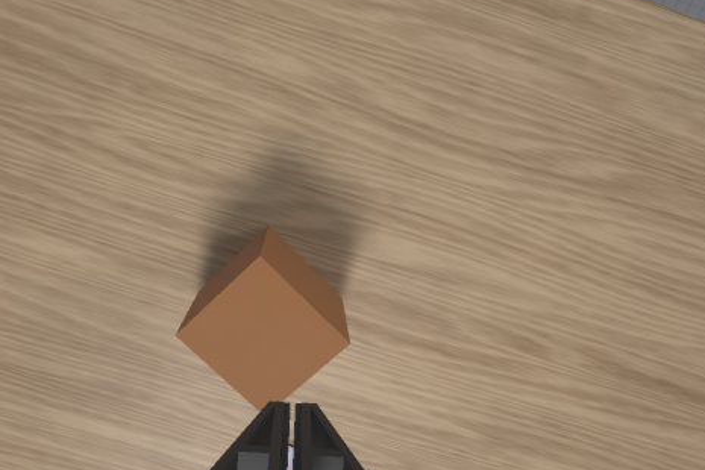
**how far ahead of the gripper tips is the block along its axis
Report lengths in cm.**
About 10.8 cm

**Where is the block left-right relative to the gripper fingers, and how far? Report lengths in cm.**
1.3 cm left

**How far is pixel (166,164) displaced sideways from the gripper fingers? Report lengths in cm.**
6.1 cm left

